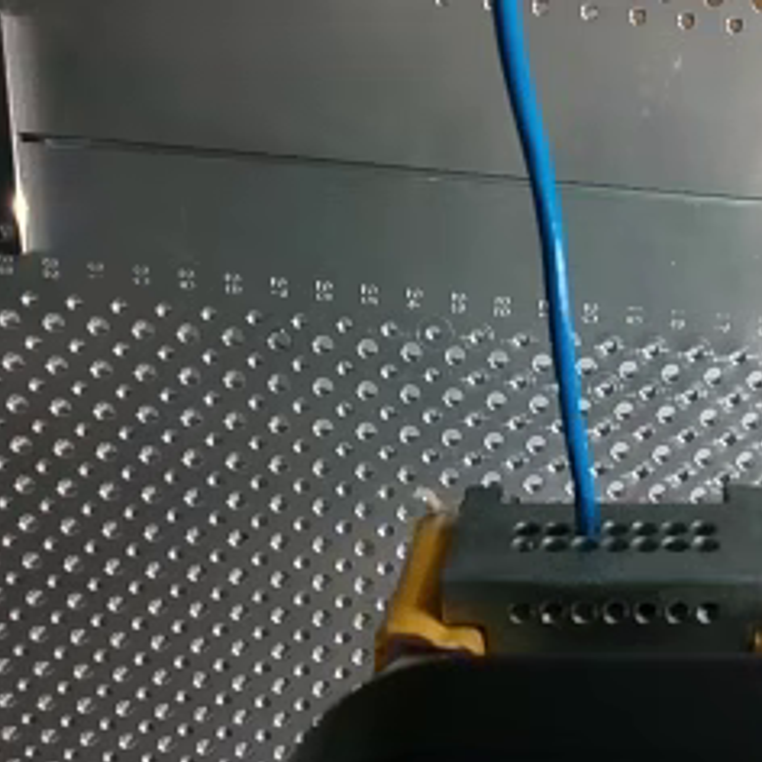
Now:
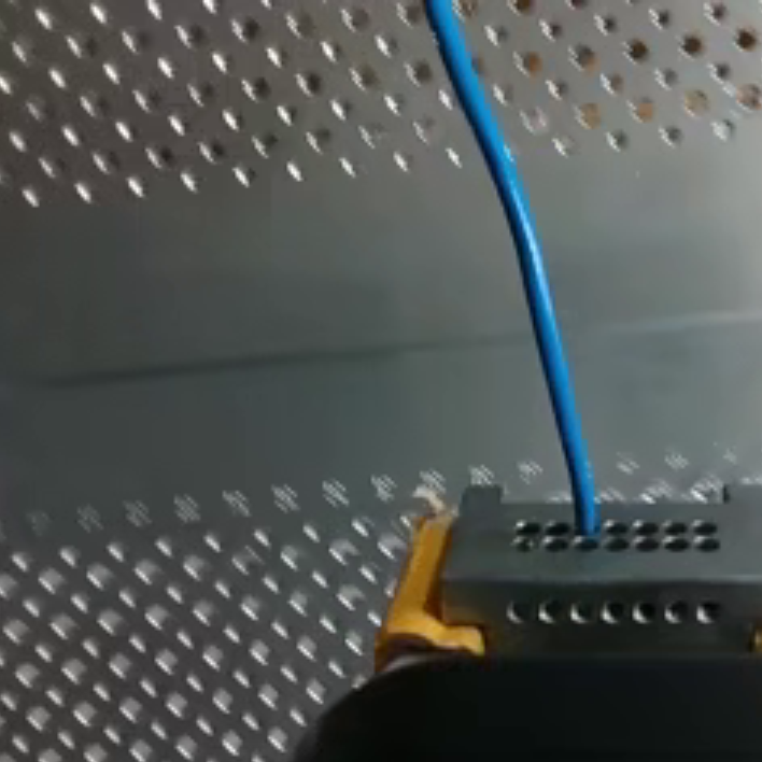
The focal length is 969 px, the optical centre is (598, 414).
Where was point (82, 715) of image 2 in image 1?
[102, 451]
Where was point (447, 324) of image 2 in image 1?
[498, 158]
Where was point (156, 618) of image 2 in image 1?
[186, 376]
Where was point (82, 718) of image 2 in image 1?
[101, 454]
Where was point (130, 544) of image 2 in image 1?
[174, 304]
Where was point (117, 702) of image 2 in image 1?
[138, 446]
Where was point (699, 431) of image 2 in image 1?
[703, 299]
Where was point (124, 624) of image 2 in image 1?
[155, 377]
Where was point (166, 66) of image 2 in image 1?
out of view
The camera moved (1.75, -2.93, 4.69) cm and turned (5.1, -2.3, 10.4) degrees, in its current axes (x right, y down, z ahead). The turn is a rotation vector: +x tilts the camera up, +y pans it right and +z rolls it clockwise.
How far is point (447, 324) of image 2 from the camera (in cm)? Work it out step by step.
Match in image 1: (498, 158)
Lens distortion: small
Corrected for the turn = (498, 158) rotated by (-5.1, 2.3, -10.4) degrees = (503, 267)
Disparity in y = 267 - 324 = -57 px
Pixels from centre = 267 - 414 = -147 px
Depth = (focal length * move down - pixels from centre * move ahead) / disparity = (969 * (-2.93) - (-147) * 4.69) / (-57) = (-2839.17 - (-689.43)) / (-57) = -2149.74 / (-57) = 37.7 cm
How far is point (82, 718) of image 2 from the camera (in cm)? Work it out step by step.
Match in image 1: (101, 454)
Lens distortion: small
Corrected for the turn = (101, 454) rotated by (-5.1, 2.3, -10.4) degrees = (166, 624)
Disparity in y = 624 - 718 = -94 px
Pixels from centre = 624 - 414 = 210 px
Depth = (focal length * move down - pixels from centre * move ahead) / disparity = (969 * (-2.93) - 210 * 4.69) / (-94) = (-2839.17 - 984.9) / (-94) = -3824.07 / (-94) = 40.7 cm
